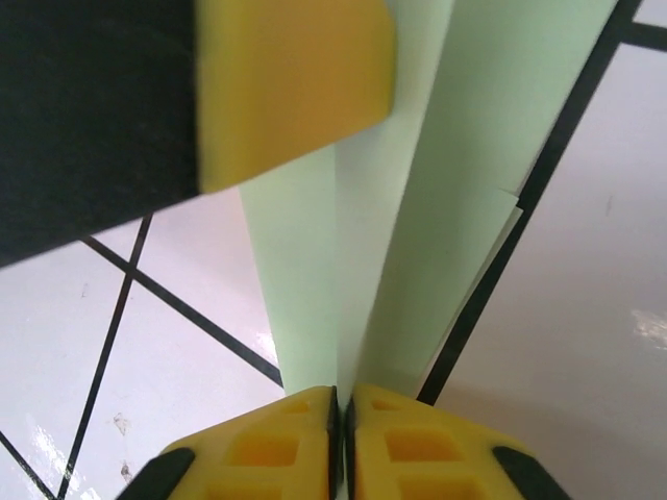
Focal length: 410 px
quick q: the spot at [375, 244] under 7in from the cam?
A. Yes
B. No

A.

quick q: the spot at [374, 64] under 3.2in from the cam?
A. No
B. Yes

B.

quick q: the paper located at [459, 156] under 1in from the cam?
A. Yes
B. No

B.

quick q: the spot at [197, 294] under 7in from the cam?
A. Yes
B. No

A.

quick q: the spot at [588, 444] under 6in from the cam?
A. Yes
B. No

A.

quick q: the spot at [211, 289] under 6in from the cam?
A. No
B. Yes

B.

